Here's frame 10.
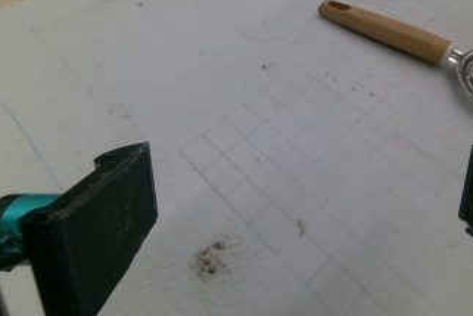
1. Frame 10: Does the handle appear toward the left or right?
right
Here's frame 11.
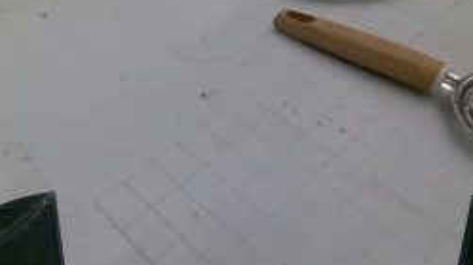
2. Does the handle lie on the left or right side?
right
